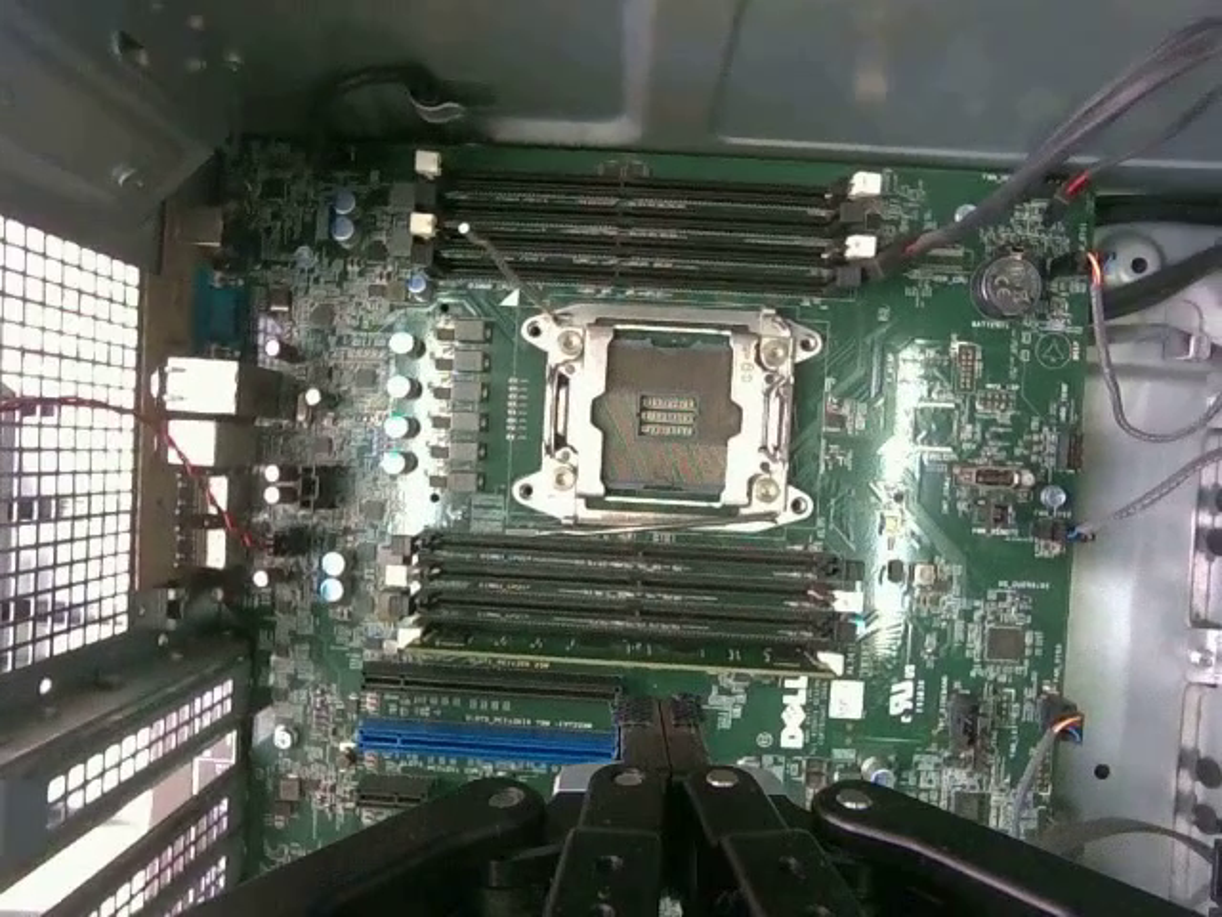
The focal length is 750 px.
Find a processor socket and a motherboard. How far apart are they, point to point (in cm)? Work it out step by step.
Processor socket: at (669, 411), depth ≈ 26.3 cm
Motherboard: at (617, 440), depth ≈ 26.3 cm
Difference in the image plane ≈ 2.1 cm
Depth difference = 26.3 - 26.3 = 0.0 cm
Total distance = √(difference in the image plane² + depth difference²) = √(2.1² + 0.0²) = 2.1 cm
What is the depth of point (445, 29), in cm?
20.4
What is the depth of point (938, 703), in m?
0.264
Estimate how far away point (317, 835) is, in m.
0.272
